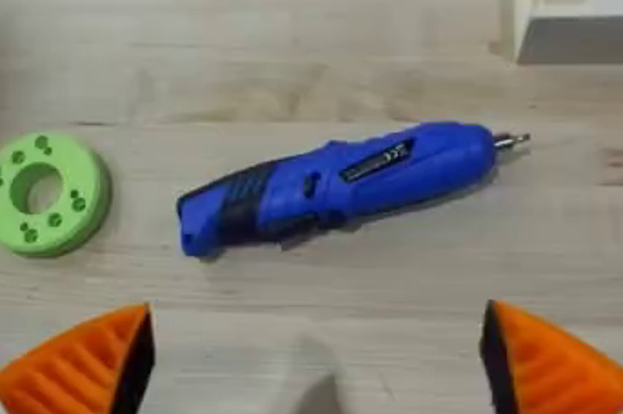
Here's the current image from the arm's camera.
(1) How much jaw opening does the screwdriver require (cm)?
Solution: The width across the screwdriver works out to 5.2 centimeters.
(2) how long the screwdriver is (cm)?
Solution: At its longest, the screwdriver measures roughly 23.1 centimeters.
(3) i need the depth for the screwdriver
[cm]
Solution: The camera depth at the screwdriver is 40.3 centimeters.
